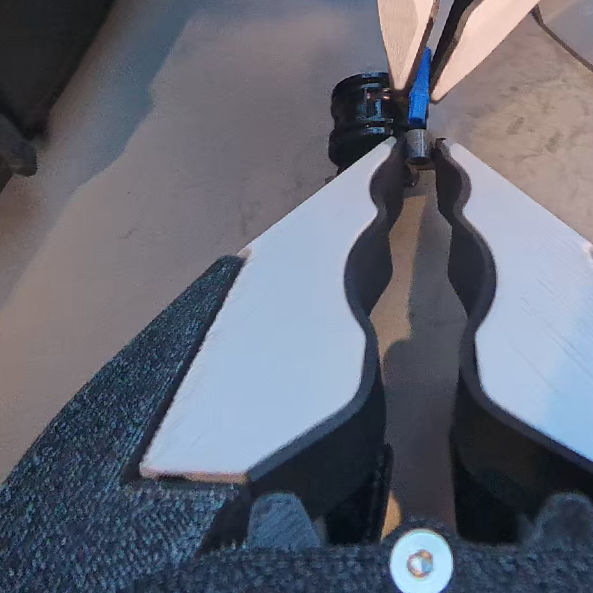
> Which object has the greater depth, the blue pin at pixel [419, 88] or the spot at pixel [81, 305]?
The more distant is the spot at pixel [81, 305].
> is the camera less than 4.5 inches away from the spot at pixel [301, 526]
yes
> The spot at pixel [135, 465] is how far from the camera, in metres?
Maybe 0.074 metres.
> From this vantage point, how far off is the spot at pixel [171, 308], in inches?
3.7 inches from the camera.
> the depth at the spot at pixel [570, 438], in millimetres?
Depth: 65 millimetres.
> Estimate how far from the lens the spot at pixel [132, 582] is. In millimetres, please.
Approximately 64 millimetres.
